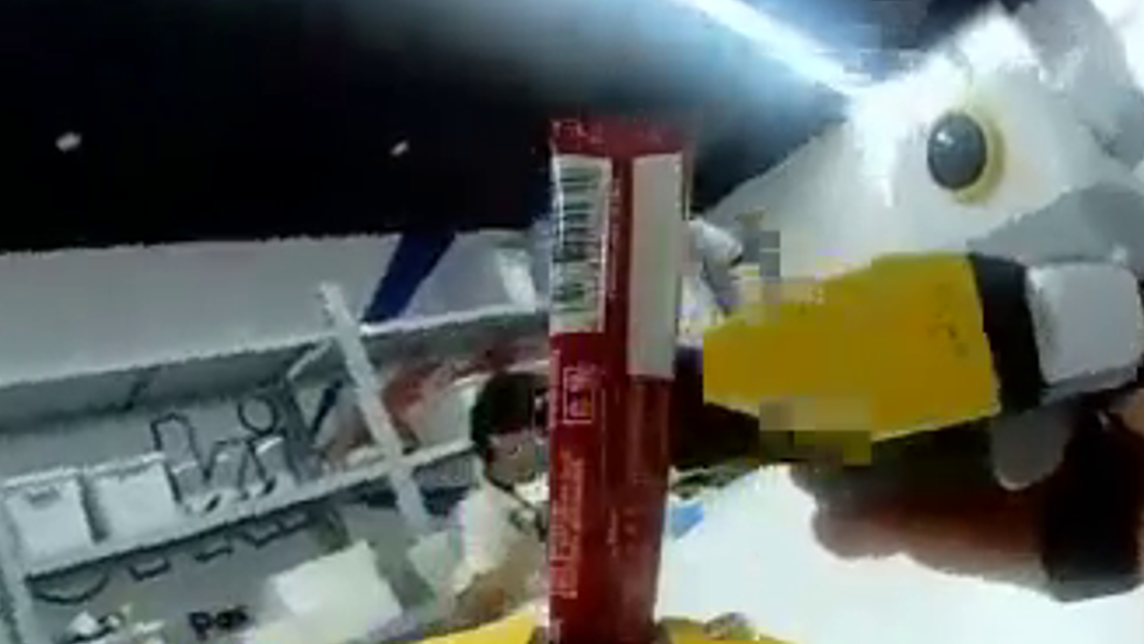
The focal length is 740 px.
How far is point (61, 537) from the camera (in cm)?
160.0
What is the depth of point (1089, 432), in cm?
16.5
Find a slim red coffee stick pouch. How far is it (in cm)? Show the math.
Pixel: (620, 169)
Edge pixels: (550, 514), (662, 517)
Size in pixels = sqrt((662 - 550)^2 + (517 - 514)^2) = 112 px
Physical size: about 1.7 cm
Distance from the camera = focal length * physical size / size in pixels = 740 * 1.7 / 112 = 11.2 cm
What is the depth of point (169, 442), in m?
2.51
